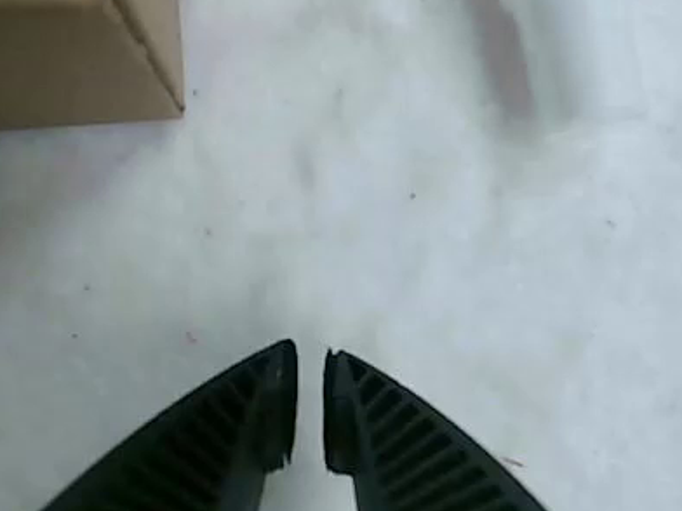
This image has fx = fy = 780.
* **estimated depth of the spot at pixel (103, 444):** 14.2 centimetres
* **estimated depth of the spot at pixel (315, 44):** 14.9 centimetres
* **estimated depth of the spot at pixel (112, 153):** 14.7 centimetres
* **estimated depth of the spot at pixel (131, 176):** 14.7 centimetres
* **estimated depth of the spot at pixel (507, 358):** 14.5 centimetres
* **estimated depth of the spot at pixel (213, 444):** 10.9 centimetres
